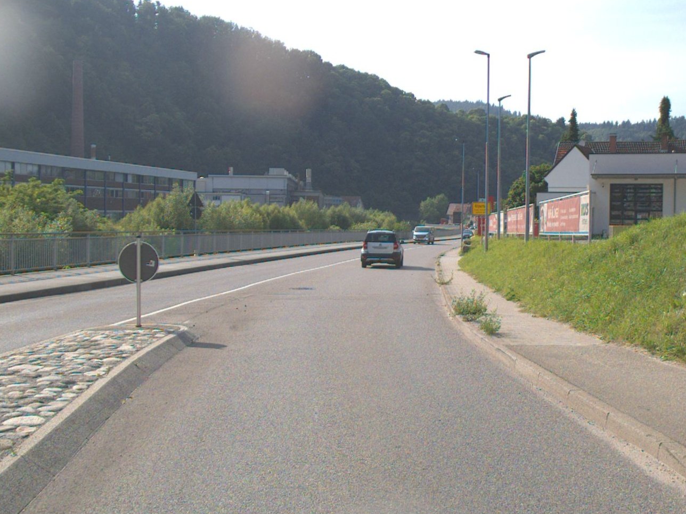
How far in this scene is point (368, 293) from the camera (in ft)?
74.6

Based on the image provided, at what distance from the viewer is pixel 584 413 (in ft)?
23.7

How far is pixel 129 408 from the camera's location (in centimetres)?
802

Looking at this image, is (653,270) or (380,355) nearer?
(380,355)

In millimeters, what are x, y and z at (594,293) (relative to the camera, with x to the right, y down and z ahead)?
(4156, 591, 13960)

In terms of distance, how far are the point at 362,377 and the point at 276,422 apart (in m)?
2.33

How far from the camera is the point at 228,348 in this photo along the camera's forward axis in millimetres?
12214

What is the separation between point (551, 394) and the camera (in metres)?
8.21

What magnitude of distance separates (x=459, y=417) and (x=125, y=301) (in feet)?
49.4

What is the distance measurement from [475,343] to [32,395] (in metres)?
6.31

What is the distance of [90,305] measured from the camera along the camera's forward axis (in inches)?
790

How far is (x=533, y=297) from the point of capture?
16670mm

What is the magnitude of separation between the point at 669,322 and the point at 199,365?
5742 millimetres

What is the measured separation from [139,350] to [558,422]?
19.1 feet

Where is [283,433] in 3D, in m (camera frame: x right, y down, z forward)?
(-0.47, 1.33, 6.91)

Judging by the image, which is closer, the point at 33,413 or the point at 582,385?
the point at 33,413

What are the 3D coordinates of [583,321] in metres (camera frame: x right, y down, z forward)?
(3.64, 0.94, 12.81)

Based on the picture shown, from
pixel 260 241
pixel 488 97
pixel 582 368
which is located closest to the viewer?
pixel 582 368

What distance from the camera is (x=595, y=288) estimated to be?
14231 mm

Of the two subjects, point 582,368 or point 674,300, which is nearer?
point 582,368

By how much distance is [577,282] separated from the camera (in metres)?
15.7

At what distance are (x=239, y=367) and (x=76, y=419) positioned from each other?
11.7 ft

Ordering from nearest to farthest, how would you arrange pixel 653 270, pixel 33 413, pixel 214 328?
pixel 33 413 → pixel 653 270 → pixel 214 328
